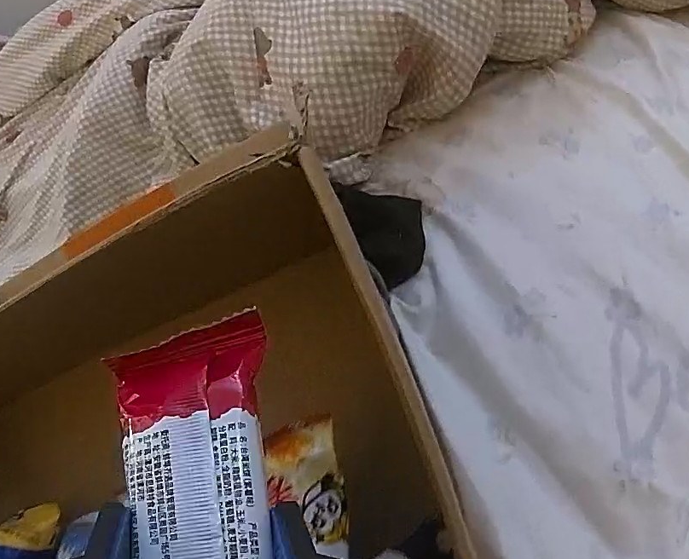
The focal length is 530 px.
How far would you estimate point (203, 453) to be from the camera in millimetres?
110

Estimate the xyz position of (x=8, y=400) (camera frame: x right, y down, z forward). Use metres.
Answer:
(-0.218, 0.075, 0.287)

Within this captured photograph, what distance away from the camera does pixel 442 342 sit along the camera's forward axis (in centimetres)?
29.6

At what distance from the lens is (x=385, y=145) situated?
42.0 centimetres

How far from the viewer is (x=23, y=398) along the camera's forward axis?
0.945 ft

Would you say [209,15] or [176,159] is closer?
[209,15]

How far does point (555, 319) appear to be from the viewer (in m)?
0.271

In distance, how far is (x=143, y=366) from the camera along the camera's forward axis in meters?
0.123

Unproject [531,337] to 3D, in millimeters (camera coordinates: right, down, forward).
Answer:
(102, 26, 271)

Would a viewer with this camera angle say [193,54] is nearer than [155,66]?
Yes

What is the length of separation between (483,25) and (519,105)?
7.7 cm

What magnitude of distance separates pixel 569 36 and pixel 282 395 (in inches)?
15.15

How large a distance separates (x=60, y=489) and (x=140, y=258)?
174mm

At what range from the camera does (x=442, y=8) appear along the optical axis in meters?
0.332

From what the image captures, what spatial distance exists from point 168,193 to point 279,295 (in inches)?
5.66

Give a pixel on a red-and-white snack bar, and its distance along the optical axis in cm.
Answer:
[195,500], 10.3 cm

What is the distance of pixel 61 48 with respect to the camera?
50.7cm
